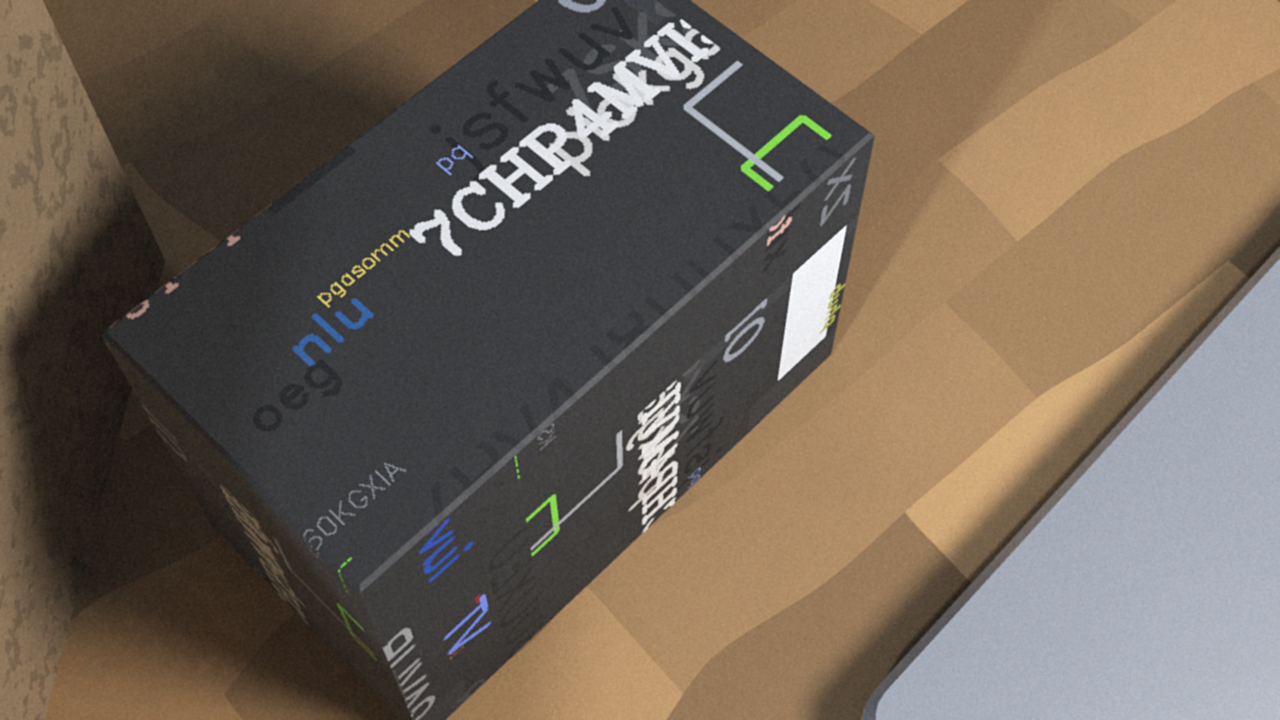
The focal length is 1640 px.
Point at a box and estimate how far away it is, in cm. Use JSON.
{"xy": [504, 331], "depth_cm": 26.9}
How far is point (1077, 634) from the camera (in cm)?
31.4
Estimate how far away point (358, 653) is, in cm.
29.8
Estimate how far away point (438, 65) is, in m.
0.398
